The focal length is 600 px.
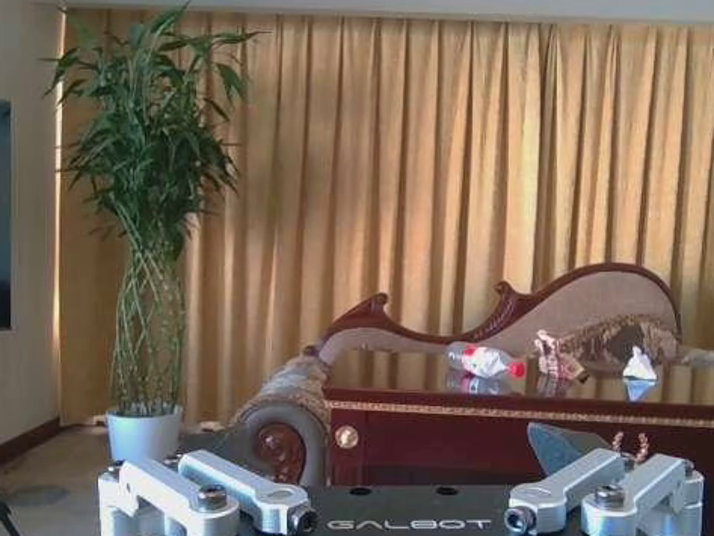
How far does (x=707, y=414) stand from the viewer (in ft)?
3.595

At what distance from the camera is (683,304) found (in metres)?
3.213

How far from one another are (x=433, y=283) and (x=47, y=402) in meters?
2.226

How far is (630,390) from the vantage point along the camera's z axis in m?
1.201

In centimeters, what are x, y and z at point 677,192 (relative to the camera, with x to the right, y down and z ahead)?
(175.2, -41.3, 325.4)

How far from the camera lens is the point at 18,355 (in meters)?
2.982

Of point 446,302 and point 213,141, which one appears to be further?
point 446,302

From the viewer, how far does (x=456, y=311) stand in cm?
327.8

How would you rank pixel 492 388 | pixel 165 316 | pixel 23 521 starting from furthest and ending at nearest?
pixel 165 316
pixel 23 521
pixel 492 388

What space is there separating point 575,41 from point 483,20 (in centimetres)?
51.3

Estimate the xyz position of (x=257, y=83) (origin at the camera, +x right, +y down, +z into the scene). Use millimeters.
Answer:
(-542, -1001, 3291)

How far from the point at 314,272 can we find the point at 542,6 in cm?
175.5

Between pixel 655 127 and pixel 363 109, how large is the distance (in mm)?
1597

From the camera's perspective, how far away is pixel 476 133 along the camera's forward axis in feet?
10.684

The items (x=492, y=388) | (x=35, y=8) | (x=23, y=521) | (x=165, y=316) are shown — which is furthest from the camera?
(x=35, y=8)

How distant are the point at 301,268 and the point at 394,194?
655 millimetres

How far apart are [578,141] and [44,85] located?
2867 millimetres

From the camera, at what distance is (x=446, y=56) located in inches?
128.08

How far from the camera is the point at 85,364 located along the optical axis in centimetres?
333.4

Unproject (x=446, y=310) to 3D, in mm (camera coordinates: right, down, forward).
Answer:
(489, 233, 3261)

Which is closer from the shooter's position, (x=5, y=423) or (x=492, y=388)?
(x=492, y=388)

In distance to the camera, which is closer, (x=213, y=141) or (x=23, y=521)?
(x=23, y=521)

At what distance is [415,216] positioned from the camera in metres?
3.261
